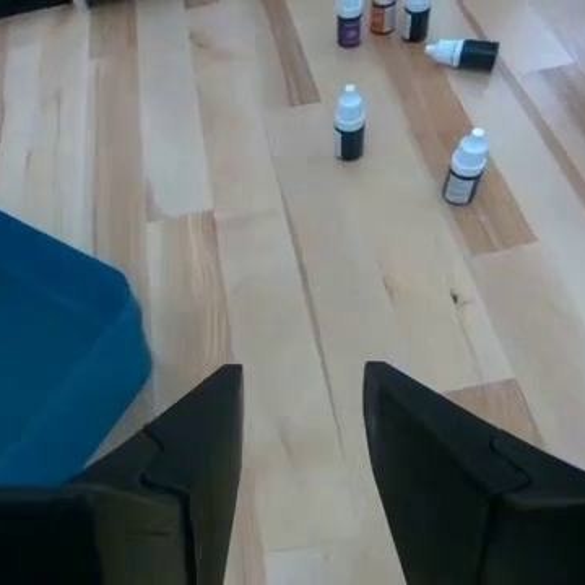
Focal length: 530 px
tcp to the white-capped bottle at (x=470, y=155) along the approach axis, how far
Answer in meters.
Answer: approx. 0.195 m
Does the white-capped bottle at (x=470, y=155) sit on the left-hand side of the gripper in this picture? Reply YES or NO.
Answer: NO
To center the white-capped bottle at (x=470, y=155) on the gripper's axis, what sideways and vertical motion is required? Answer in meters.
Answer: 0.103 m right / 0.031 m up
